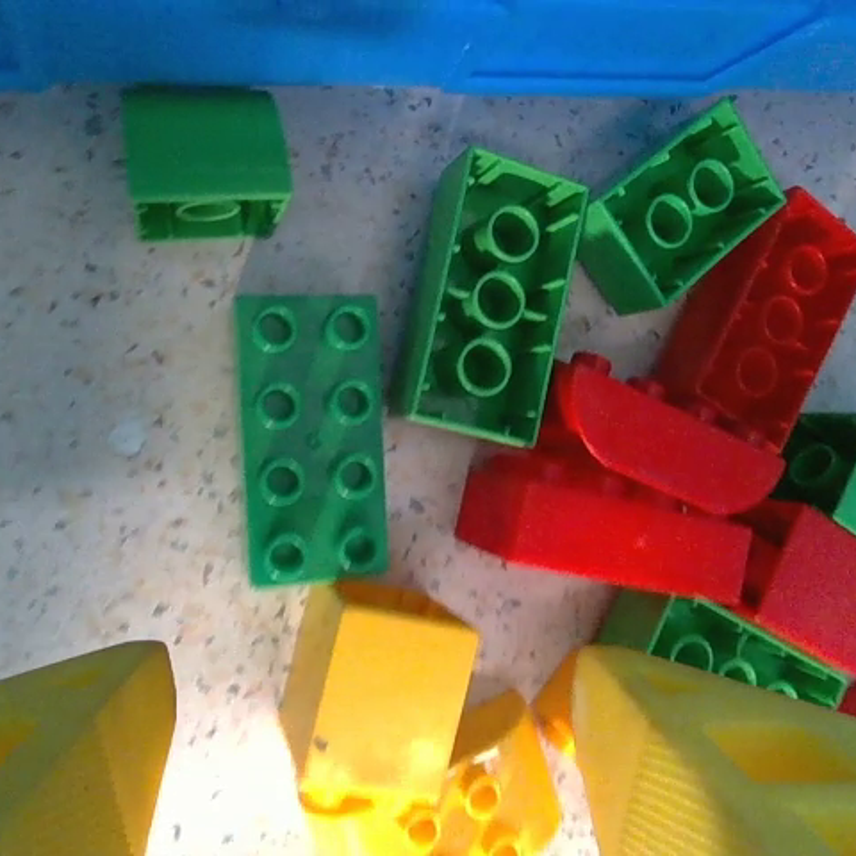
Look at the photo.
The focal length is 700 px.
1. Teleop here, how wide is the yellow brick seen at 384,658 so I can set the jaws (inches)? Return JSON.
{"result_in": 1.6}
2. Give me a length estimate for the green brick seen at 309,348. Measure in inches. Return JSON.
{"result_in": 2.4}
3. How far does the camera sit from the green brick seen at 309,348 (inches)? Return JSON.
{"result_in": 5.9}
